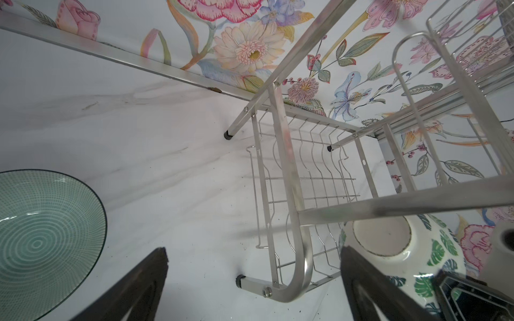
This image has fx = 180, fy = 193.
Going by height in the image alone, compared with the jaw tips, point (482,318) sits lower.
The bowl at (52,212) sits 8.7 inches from the gripper's fingertips.
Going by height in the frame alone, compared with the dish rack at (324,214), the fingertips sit lower.
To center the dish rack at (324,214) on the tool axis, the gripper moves 2.3 inches to the right and 0.8 inches down.
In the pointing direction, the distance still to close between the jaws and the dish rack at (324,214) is 2.0 inches.
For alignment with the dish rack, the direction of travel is right.
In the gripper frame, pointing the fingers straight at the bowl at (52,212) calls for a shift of 7.9 inches to the left and 1.6 inches down.
